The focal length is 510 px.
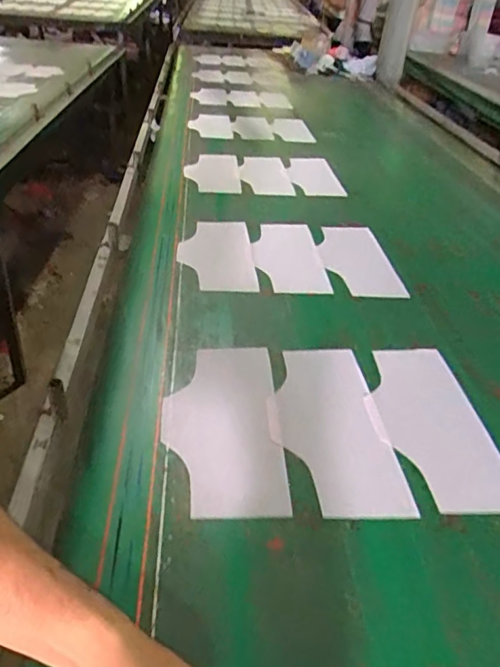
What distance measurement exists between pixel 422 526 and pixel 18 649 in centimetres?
45.3

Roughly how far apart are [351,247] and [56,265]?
1.834 m

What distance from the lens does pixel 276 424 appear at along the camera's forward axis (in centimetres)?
74.5

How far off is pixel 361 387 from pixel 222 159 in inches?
40.96

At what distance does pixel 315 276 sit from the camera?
1.215 metres

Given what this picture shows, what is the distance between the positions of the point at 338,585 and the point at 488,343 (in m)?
0.582

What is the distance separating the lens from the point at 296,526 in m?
0.611

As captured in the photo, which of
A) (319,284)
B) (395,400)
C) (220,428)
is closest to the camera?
(220,428)

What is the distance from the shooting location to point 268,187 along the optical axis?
151.4 centimetres

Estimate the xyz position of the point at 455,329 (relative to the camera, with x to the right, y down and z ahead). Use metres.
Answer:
(0.393, -0.007, 0.985)

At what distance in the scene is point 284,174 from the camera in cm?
157.8

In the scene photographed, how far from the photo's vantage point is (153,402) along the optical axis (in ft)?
2.514

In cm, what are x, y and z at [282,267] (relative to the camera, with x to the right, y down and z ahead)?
(8.0, -16.2, 125.9)

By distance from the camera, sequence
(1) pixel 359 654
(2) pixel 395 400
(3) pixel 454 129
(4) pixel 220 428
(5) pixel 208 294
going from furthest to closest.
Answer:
(3) pixel 454 129 → (5) pixel 208 294 → (2) pixel 395 400 → (4) pixel 220 428 → (1) pixel 359 654

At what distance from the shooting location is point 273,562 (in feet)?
1.883

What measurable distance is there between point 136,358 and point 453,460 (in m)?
0.525

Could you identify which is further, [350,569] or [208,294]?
[208,294]

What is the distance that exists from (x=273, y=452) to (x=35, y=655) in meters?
0.393

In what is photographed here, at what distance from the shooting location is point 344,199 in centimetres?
151.2

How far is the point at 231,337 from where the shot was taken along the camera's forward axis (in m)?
0.913

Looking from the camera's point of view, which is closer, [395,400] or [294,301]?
[395,400]

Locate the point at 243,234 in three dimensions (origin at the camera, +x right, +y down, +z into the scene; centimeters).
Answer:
(-1.5, -23.3, 120.4)

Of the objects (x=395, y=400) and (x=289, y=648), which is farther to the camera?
(x=395, y=400)
